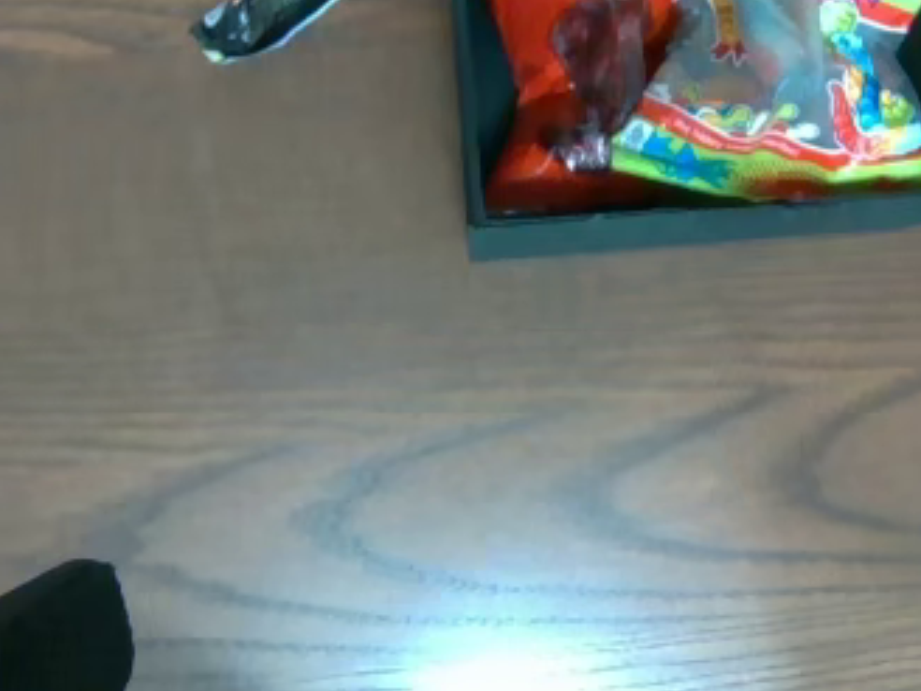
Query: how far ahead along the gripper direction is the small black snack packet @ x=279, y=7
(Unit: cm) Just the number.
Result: 33.9
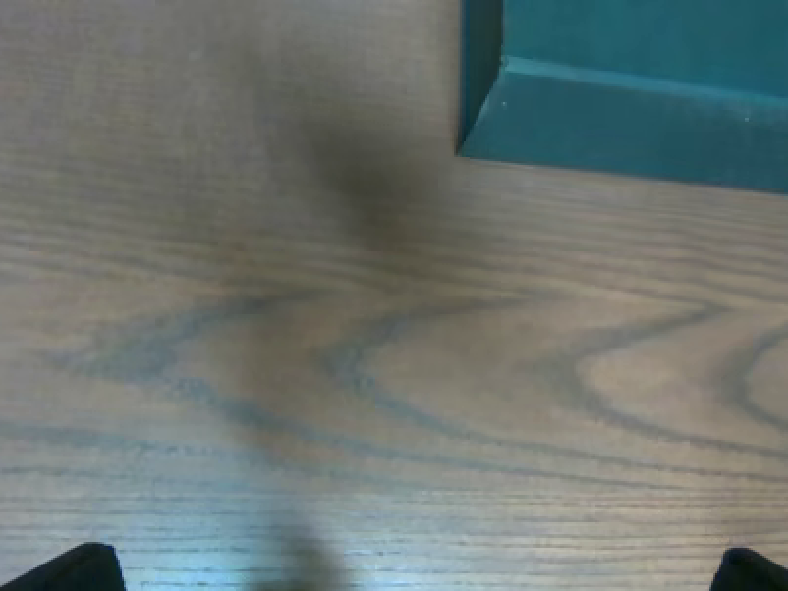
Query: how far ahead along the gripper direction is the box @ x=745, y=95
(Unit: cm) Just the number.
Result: 22.1
